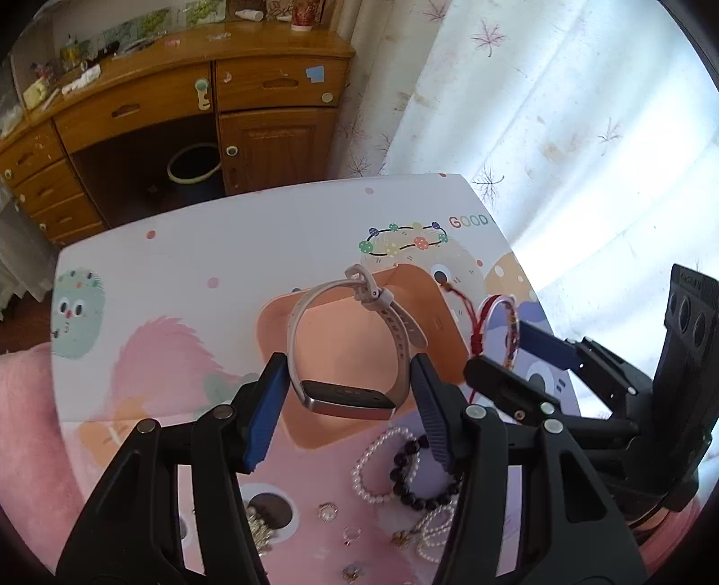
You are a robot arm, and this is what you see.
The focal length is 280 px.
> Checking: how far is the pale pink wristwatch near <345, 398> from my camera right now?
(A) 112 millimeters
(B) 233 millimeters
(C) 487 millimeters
A
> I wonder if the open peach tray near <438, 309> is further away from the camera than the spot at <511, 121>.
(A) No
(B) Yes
A
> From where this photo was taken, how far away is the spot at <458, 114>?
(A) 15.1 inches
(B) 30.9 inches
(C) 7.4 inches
A
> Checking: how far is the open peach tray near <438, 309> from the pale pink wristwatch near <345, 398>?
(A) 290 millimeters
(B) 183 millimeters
B
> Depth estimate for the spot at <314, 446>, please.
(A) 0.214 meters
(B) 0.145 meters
A
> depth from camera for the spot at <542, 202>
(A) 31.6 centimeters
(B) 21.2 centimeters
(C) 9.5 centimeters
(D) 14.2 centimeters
A
